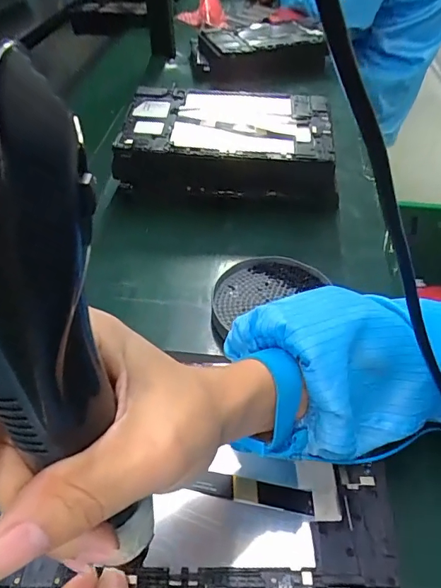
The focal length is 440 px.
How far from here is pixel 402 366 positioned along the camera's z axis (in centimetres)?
25.3

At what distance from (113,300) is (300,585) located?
0.273m

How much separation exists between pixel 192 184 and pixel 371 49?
2.320 ft

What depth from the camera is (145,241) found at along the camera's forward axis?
488mm

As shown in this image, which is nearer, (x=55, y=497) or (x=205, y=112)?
(x=55, y=497)

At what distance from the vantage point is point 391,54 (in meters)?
1.021

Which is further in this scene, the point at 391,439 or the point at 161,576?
the point at 391,439

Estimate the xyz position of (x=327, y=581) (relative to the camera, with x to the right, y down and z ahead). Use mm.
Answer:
(58, 156, 239)

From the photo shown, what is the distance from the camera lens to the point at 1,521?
4.92 inches

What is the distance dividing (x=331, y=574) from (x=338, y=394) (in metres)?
0.108

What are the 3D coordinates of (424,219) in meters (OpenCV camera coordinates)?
(0.340, -0.124, 0.737)

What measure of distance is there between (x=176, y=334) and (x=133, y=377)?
24.8cm

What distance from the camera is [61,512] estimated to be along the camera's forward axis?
0.418 ft

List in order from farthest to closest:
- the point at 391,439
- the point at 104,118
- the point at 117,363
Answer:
the point at 104,118 → the point at 391,439 → the point at 117,363

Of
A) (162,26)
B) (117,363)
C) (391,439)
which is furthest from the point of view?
(162,26)

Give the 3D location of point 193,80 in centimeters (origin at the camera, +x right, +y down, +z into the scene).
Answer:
(-4.6, -36.9, 76.6)

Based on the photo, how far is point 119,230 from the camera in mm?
485

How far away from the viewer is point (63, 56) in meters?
1.019

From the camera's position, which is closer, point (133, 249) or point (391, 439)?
point (391, 439)

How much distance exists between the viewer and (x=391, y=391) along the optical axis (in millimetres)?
258

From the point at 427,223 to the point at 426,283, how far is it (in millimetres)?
117

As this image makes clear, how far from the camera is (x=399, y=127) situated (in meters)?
1.280

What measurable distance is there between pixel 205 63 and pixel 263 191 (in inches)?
15.04
